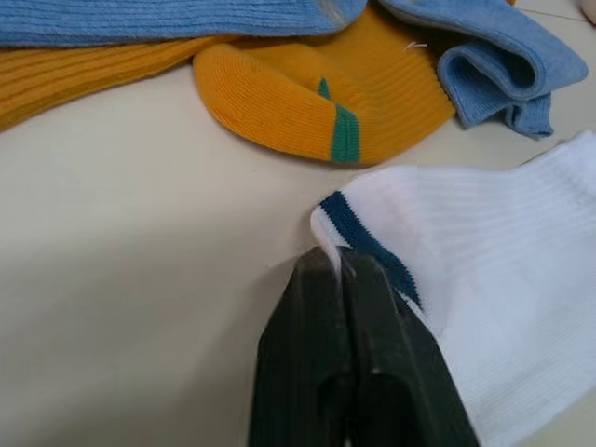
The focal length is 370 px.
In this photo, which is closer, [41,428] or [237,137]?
[41,428]

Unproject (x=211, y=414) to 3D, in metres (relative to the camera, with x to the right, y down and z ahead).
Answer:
(-0.018, 0.041, 0.080)

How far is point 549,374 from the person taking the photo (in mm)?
109

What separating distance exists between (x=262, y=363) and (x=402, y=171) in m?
0.078

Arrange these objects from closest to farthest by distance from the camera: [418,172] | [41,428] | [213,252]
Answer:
[41,428] < [213,252] < [418,172]

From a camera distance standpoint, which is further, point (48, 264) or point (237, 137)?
point (237, 137)

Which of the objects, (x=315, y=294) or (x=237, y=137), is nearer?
(x=315, y=294)

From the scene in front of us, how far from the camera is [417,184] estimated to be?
0.385ft

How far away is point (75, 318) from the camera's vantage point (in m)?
0.078

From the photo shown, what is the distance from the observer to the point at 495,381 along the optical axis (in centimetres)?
10.3

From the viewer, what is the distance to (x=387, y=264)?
10.2 cm

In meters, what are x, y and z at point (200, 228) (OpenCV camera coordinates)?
(-0.025, 0.001, 0.098)

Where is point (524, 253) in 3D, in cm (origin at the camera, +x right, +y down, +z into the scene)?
(8.2, 1.1, 13.0)

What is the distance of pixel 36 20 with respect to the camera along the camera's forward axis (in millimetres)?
97

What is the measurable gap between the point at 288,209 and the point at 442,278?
4.9 centimetres

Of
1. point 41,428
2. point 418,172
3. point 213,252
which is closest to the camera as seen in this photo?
point 41,428

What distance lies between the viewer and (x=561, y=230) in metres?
0.143

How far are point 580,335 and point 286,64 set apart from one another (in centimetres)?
13.3

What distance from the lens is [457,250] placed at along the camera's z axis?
0.377 feet

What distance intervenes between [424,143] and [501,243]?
4.9 cm

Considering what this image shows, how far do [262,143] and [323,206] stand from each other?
0.026 meters

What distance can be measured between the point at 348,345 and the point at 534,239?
4.33 inches

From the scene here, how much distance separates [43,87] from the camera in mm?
96
